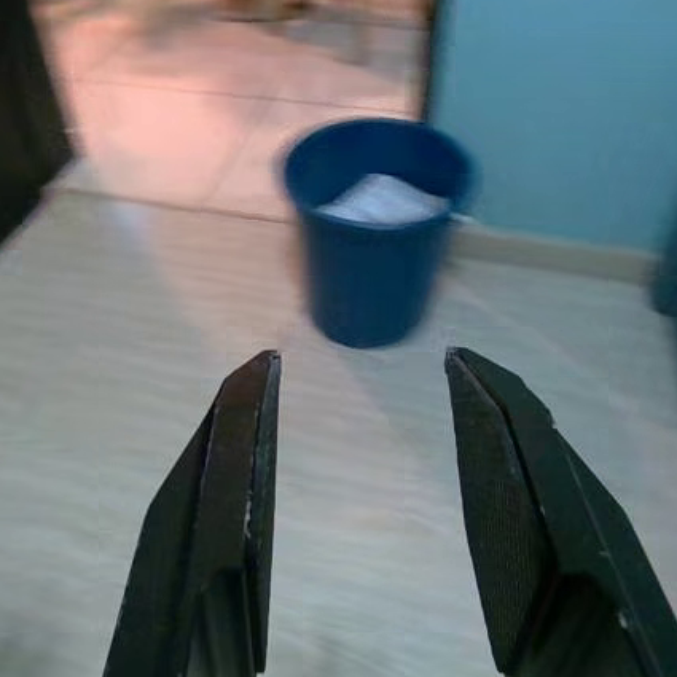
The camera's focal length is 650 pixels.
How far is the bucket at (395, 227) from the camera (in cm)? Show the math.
Actual span ≈ 20.1 cm
Edges: (305, 245), (452, 216)
Apparent span = sqrt((452 - 305)^2 + (245 - 216)^2) = 150 px
Depth = focal length * actual span / apparent span = 650 * 20.1 / 150 = 87.1 cm
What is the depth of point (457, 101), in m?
1.016
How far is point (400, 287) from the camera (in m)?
0.925
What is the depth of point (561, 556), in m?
0.067
